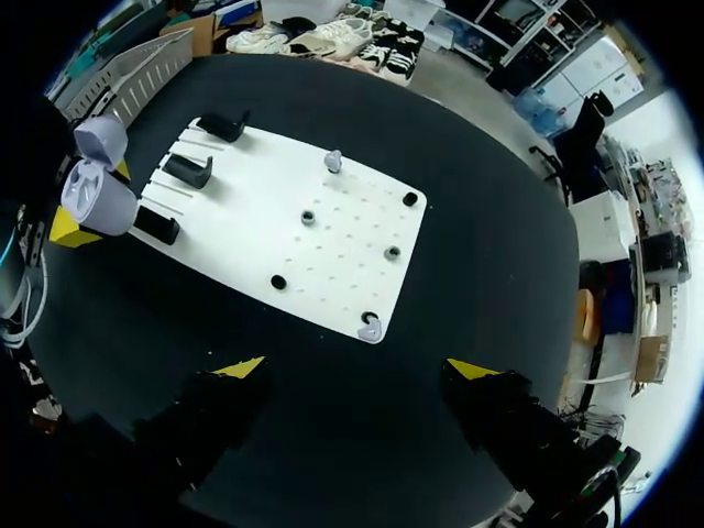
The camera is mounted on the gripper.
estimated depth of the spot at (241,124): 7 in
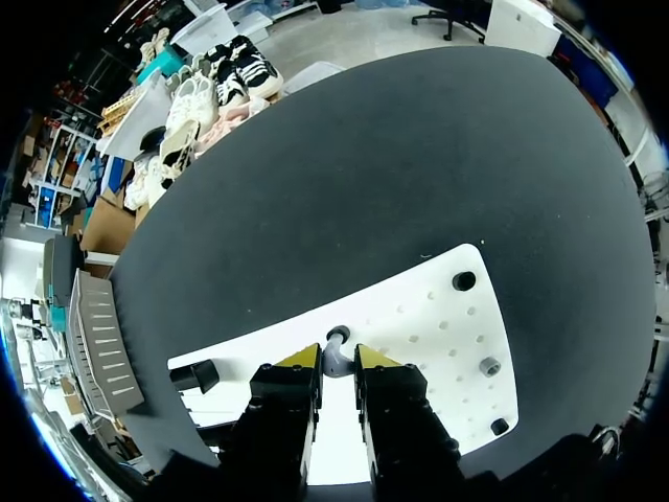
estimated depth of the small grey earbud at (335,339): 4 in
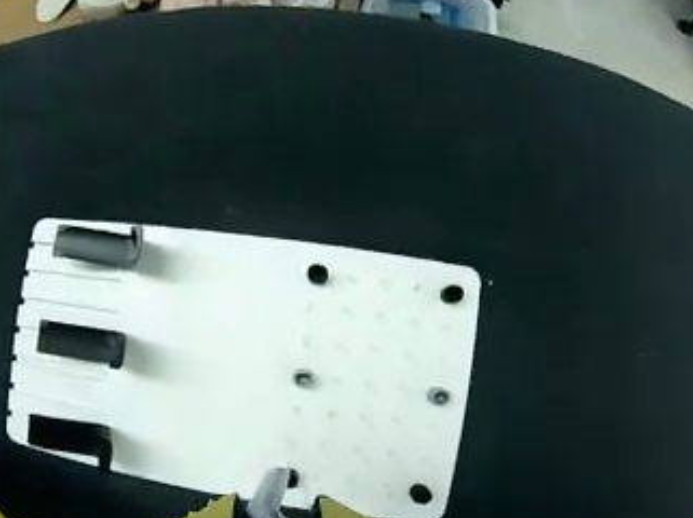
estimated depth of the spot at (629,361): 11 in
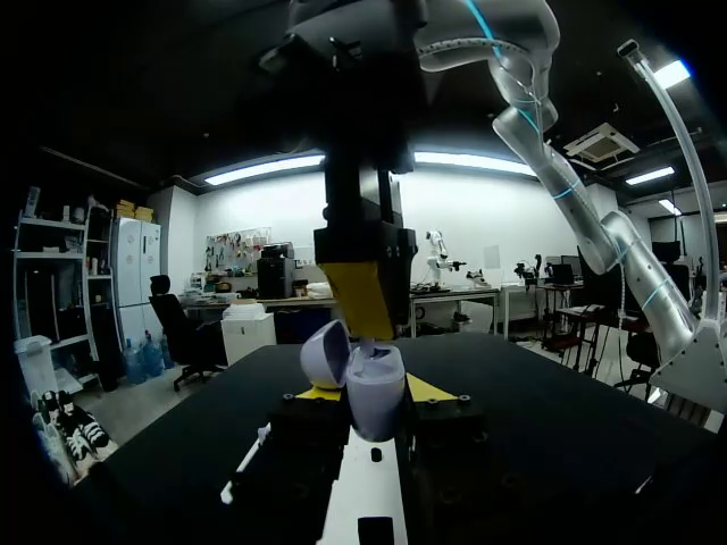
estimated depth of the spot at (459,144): 110 in
